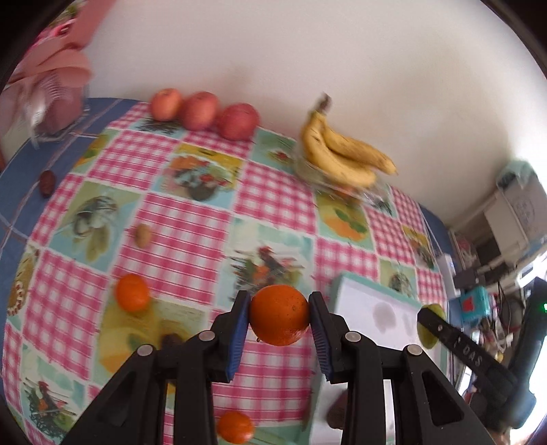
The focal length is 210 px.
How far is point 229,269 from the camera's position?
0.238 m

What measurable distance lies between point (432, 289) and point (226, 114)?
1.786ft

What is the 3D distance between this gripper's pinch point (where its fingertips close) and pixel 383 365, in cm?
8.1

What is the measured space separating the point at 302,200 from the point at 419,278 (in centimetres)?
29.5

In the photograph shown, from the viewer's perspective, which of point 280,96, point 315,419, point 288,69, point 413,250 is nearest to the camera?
point 315,419

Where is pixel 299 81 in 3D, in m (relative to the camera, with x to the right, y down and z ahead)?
(0.044, -0.314, 0.324)

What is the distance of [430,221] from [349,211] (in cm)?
37.2

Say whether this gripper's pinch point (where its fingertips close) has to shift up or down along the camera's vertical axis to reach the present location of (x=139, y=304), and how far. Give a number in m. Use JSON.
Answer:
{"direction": "down", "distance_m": 0.025}

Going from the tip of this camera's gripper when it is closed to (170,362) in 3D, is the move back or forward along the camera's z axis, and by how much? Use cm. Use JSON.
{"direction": "back", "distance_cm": 6.9}

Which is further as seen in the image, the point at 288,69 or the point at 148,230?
the point at 288,69

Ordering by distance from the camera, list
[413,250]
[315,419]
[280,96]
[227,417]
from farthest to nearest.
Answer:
[413,250], [280,96], [315,419], [227,417]

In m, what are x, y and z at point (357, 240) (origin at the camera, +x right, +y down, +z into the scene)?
(0.135, -0.001, 0.334)

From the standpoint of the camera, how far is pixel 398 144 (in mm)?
409

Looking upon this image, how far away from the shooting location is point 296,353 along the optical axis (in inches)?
8.52

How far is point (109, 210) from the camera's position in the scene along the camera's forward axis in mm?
206

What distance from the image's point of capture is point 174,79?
1.007 feet

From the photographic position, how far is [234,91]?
34.4 centimetres

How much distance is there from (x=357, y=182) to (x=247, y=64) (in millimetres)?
312

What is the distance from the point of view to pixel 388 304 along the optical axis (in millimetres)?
300

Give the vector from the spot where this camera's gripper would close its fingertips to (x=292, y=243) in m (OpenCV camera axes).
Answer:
(0.022, -0.031, 0.155)

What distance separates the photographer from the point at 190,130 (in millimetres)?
332

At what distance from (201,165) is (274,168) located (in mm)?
129

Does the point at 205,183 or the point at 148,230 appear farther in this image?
the point at 205,183

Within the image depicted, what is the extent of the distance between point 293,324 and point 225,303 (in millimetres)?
139

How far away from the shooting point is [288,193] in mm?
328

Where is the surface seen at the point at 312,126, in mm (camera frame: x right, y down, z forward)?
(57, -184, 297)

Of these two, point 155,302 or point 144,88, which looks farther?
point 144,88
